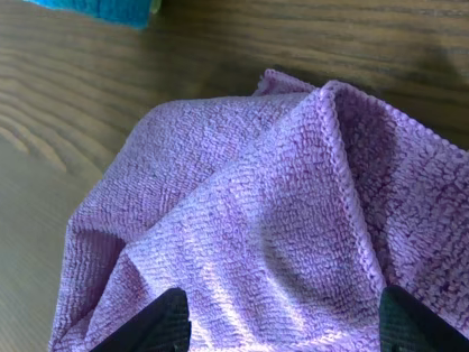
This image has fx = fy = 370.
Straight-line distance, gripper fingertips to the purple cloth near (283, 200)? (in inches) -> The fingertips are 1.3 inches from the purple cloth near (283, 200).
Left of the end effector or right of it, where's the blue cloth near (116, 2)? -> Going by the photo, left.
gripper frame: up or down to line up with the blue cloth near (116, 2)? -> To aim directly at the blue cloth near (116, 2), the end effector must shift, in its own frame, up.
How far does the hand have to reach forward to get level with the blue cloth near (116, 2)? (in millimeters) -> 127 millimeters along the approach axis.
